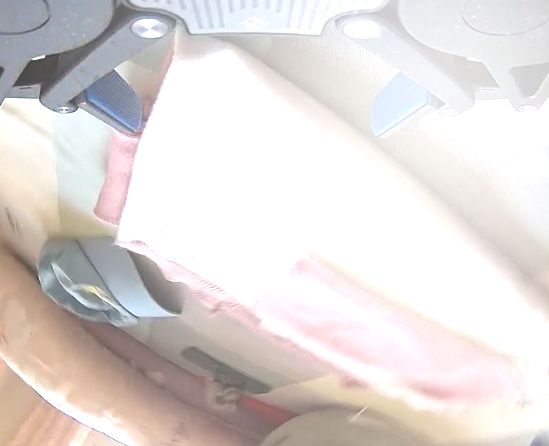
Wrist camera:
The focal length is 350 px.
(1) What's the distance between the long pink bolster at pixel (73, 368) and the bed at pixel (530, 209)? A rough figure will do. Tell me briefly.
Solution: I get 745 millimeters.
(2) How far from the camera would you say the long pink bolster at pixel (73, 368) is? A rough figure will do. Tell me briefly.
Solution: Its depth is about 586 millimeters.
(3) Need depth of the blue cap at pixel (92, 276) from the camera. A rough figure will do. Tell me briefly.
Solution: It's roughly 422 millimeters from the lens.
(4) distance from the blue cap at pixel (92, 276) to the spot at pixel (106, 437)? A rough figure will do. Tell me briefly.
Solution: That's roughly 2073 millimeters.
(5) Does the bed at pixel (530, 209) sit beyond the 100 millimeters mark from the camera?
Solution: Yes
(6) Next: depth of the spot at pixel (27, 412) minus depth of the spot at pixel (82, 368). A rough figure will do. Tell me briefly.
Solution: I'd say 1001 millimeters.
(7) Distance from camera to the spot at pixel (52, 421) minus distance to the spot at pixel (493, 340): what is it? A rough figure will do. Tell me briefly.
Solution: It's 1347 millimeters deeper.
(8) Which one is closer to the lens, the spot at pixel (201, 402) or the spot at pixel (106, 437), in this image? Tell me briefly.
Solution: Pretty sure it's the spot at pixel (201, 402).
